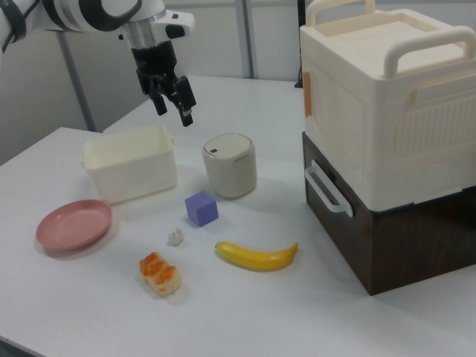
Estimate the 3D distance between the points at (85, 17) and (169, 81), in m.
0.201
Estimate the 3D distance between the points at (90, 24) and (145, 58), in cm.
13.7
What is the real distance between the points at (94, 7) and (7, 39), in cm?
14.3
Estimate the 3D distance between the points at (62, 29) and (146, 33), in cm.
13.7
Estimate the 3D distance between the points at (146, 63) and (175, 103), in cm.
9.3
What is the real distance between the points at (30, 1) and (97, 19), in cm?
12.4
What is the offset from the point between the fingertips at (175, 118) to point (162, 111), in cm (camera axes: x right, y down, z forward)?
-3.0, -1.8, 2.6
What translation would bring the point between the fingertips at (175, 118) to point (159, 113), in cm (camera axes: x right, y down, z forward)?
-3.6, -1.4, 2.2
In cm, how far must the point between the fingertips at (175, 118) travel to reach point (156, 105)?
5.1
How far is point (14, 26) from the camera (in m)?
0.695
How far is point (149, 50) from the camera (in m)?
0.815
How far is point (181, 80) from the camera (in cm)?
82.9
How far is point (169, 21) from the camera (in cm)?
78.1
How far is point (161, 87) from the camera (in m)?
0.858
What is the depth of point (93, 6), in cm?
67.5
